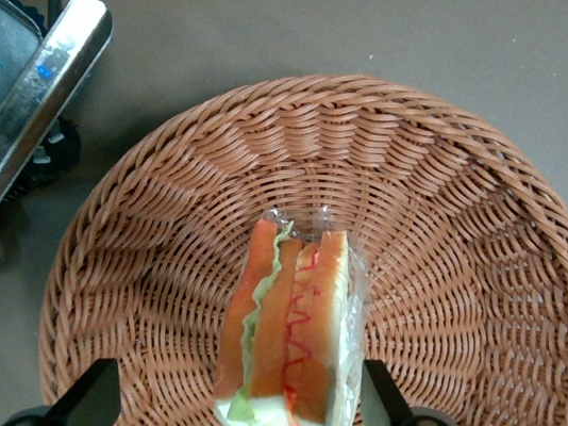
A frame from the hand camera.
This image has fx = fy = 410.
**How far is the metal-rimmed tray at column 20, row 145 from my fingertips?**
13.4 cm

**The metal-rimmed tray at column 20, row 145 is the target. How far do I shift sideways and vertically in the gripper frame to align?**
left by 9.7 cm / up by 8.8 cm

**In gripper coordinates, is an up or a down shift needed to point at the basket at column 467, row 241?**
up

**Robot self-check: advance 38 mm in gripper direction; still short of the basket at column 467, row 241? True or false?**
true

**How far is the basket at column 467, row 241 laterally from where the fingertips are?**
right by 13.0 cm

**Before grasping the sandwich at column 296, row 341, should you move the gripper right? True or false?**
true

